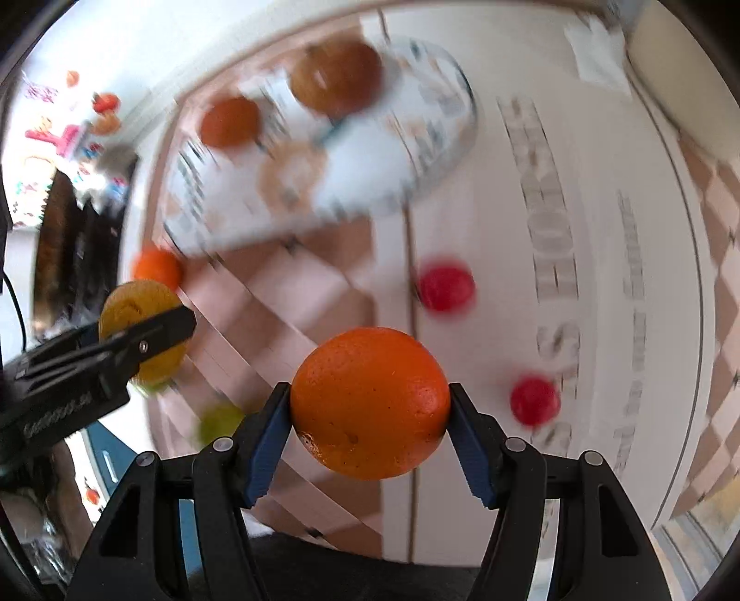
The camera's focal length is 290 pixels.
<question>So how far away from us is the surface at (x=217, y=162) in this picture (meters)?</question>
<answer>0.22</answer>
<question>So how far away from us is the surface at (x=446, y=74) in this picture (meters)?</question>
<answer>0.15</answer>
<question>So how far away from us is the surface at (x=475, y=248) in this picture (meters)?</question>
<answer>0.16</answer>
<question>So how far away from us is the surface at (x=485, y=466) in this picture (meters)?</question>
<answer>0.06</answer>
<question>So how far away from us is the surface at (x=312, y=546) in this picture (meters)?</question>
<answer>0.19</answer>
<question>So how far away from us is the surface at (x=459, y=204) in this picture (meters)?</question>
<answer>0.16</answer>
